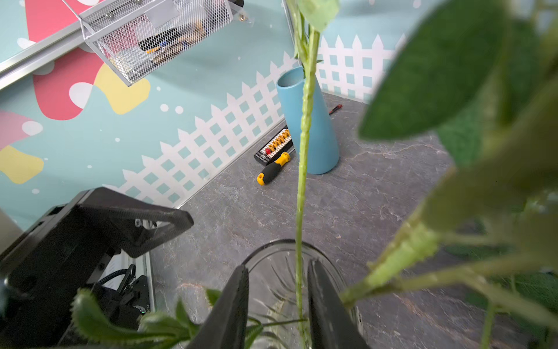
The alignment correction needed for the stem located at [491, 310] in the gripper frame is 0.261 metres right and 0.160 metres down.
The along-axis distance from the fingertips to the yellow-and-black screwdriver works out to 0.395 metres.
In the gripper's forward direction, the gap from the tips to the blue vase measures 0.333 metres.
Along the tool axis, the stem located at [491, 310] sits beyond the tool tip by 0.079 metres.
